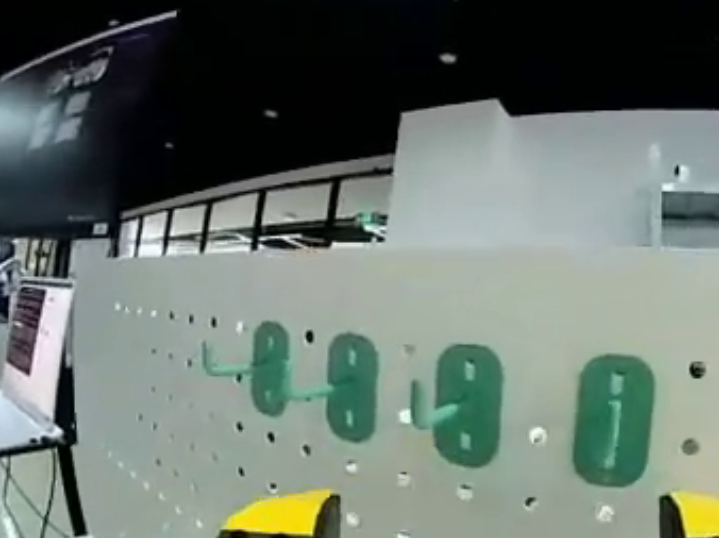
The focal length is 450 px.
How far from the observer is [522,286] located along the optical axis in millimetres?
146

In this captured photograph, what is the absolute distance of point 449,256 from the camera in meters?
0.164

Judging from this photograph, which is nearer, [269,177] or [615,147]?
[615,147]

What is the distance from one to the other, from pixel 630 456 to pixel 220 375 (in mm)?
203

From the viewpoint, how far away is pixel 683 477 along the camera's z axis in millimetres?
103

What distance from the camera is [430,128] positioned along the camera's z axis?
301.2 cm

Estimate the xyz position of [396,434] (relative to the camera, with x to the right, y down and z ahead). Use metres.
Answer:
(0.012, 0.064, 0.167)

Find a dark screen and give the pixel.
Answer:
[62, 128]

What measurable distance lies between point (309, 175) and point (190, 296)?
161.10 inches

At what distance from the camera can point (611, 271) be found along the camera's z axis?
12.9 cm

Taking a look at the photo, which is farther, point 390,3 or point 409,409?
point 390,3

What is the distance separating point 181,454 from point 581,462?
240mm

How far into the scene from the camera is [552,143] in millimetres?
2619

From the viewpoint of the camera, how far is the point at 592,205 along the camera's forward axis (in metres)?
2.387

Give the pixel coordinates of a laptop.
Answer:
(24,351)

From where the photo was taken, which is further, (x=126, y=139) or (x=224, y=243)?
(x=224, y=243)

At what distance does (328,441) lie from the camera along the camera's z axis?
18.7 cm

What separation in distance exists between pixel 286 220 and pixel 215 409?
418.7cm

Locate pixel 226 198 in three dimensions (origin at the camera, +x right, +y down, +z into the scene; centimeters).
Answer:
(-153.0, -77.5, 489.6)
